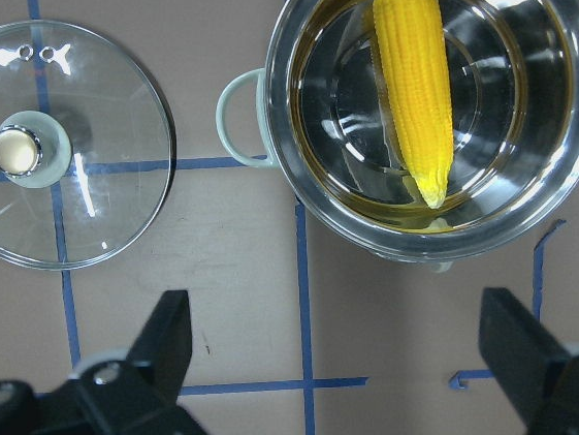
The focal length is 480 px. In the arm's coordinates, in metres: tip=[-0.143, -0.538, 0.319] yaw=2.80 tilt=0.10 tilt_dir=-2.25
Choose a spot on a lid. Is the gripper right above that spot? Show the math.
Lid: pixel (67, 140)
Going straight down, the gripper lands at: (313, 209)
Error right in the image ~ -0.215 m
Error up in the image ~ 0.051 m
Image right, in the arm's axes = (cos(yaw), sin(yaw)) = (cos(2.80), sin(2.80)) = (-0.942, 0.335)
Image up, in the arm's axes = (-sin(yaw), cos(yaw)) = (-0.335, -0.942)
Move = error right * image right + error up * image up = -0.215 * (-0.942, 0.335) + 0.051 * (-0.335, -0.942) = (0.185, -0.120) m
Goal = tip + move = (-0.143, -0.538) + (0.185, -0.120) = (0.042, -0.658) m
Distance to move = sqrt(0.185**2 + (-0.120)**2) = 0.221 m
Lined up (within 0.02 m)? 0.221 >= 0.02, so no
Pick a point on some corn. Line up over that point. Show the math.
Corn: pixel (407, 10)
Going straight down, the gripper lands at: (313, 209)
Error right in the image ~ 0.074 m
Error up in the image ~ 0.145 m
Image right, in the arm's axes = (cos(yaw), sin(yaw)) = (cos(2.80), sin(2.80)) = (-0.942, 0.335)
Image up, in the arm's axes = (-sin(yaw), cos(yaw)) = (-0.335, -0.942)
Move = error right * image right + error up * image up = 0.074 * (-0.942, 0.335) + 0.145 * (-0.335, -0.942) = (-0.118, -0.112) m
Goal = tip + move = (-0.143, -0.538) + (-0.118, -0.112) = (-0.261, -0.650) m
Distance to move = sqrt((-0.118)**2 + (-0.112)**2) = 0.163 m
Lined up already (within 0.02 m)? 0.163 >= 0.02, so no
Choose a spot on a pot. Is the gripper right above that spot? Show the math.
Pot: pixel (528, 63)
Going straight down, the gripper lands at: (313, 209)
Error right in the image ~ 0.174 m
Error up in the image ~ 0.108 m
Image right, in the arm's axes = (cos(yaw), sin(yaw)) = (cos(2.80), sin(2.80)) = (-0.942, 0.335)
Image up, in the arm's axes = (-sin(yaw), cos(yaw)) = (-0.335, -0.942)
Move = error right * image right + error up * image up = 0.174 * (-0.942, 0.335) + 0.108 * (-0.335, -0.942) = (-0.200, -0.043) m
Goal = tip + move = (-0.143, -0.538) + (-0.200, -0.043) = (-0.343, -0.581) m
Distance to move = sqrt((-0.200)**2 + (-0.043)**2) = 0.205 m
Lined up (within 0.02 m)? 0.205 >= 0.02, so no
